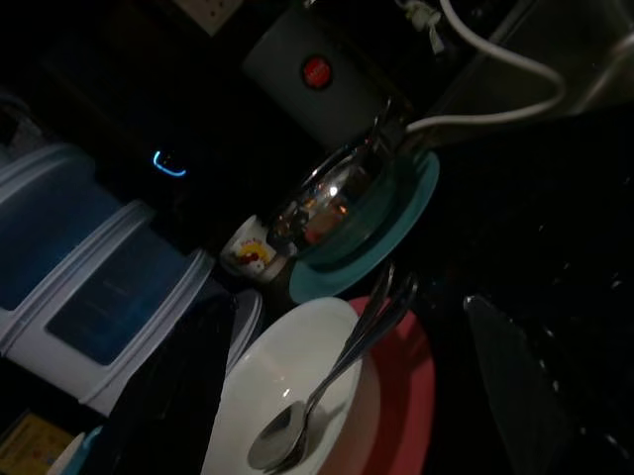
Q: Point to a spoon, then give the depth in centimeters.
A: (296, 425), 23 cm
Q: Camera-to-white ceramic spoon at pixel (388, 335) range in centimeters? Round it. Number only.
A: not found
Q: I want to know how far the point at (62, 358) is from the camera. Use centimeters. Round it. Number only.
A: 44
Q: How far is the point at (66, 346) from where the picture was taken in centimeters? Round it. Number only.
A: 44
